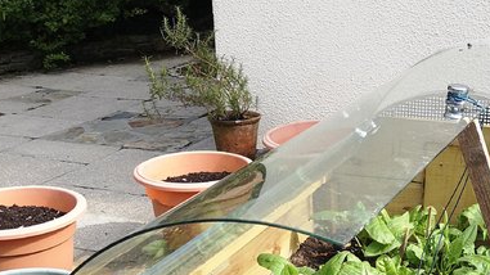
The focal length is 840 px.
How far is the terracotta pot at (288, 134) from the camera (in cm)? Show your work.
Opposite edges: (265, 149), (313, 120)
Real span ≈ 30.4 cm
Span in pixels = √((313 - 265)² + (149 - 120)²) = 56 px
Depth = focal length · real span / span in pixels = 840 · 30.4 / 56 = 456.0 cm
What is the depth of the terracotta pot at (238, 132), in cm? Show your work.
Opposite edges: (208, 121), (260, 120)
Real span ≈ 30.3 cm
Span in pixels = √((260 - 208)² + (121 - 120)²) = 52 px
Depth = focal length · real span / span in pixels = 840 · 30.3 / 52 = 489.5 cm
